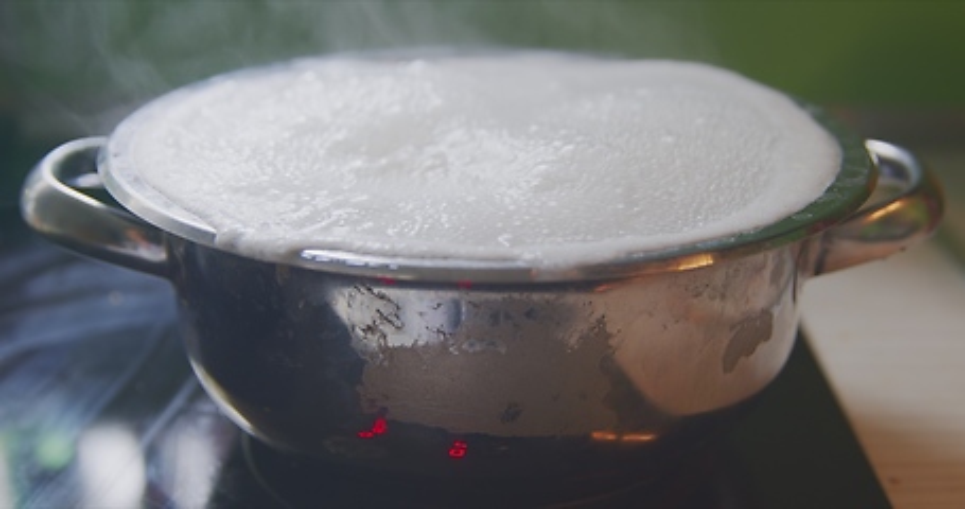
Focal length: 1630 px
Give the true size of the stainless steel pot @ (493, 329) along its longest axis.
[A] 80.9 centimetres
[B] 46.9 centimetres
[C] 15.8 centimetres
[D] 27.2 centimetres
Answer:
[D]
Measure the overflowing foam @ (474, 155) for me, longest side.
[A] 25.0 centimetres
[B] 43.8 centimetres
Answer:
[A]
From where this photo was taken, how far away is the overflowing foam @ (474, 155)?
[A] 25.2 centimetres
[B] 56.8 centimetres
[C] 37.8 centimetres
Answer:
[B]
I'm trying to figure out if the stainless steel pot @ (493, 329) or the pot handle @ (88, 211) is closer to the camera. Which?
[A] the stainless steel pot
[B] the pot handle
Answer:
[A]
